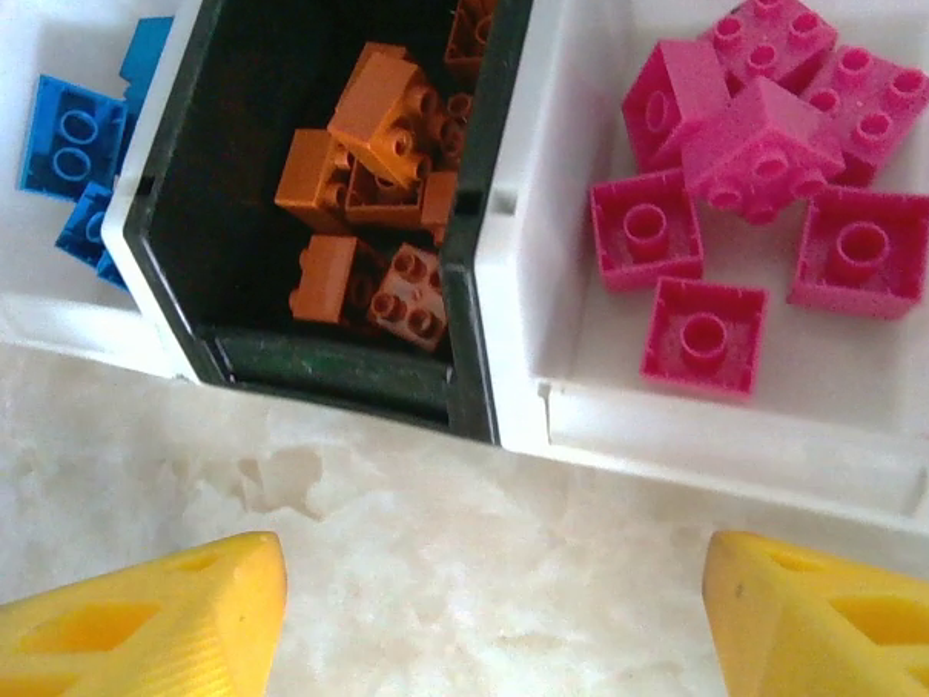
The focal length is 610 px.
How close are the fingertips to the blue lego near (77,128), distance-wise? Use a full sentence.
The separation between the fingertips and the blue lego near (77,128) measures 275 millimetres.

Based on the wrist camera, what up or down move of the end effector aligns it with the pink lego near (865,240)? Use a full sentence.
To line the gripper up with the pink lego near (865,240) in its own frame, it must move 22 millimetres up.

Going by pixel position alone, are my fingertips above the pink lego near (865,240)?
No.

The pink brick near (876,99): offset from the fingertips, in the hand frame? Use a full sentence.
Seen from the gripper's frame, the fingertips reach the pink brick near (876,99) by moving 115 millimetres right, 58 millimetres up and 123 millimetres forward.

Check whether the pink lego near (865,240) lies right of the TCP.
Yes.

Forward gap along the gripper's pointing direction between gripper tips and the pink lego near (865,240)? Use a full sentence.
Looking down the gripper's axis, the fingertips are behind the pink lego near (865,240) by 98 millimetres.

